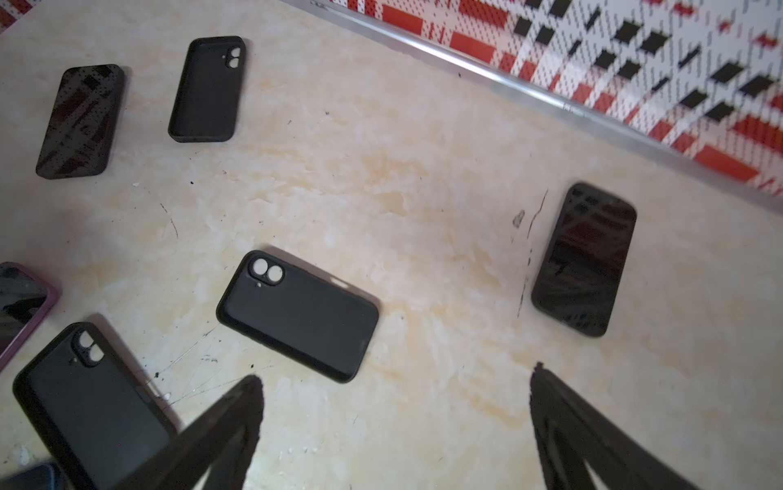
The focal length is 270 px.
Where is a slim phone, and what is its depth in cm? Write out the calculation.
Location: (577, 281)
Edge pixels: (564, 323), (610, 194)
Apparent size = √((610 - 564)² + (323 - 194)²) = 137 px
Physical size ≈ 14.9 cm
Depth = focal length × physical size / apparent size = 270 × 14.9 / 137 = 29.4 cm
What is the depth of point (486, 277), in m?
0.29
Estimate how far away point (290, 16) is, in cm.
39.7
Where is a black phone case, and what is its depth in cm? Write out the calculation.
Location: (308, 319)
Edge pixels: (231, 280), (366, 347)
Apparent size = √((366 - 231)² + (347 - 280)²) = 151 px
Physical size ≈ 15.4 cm
Depth = focal length × physical size / apparent size = 270 × 15.4 / 151 = 27.5 cm
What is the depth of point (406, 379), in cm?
25.9
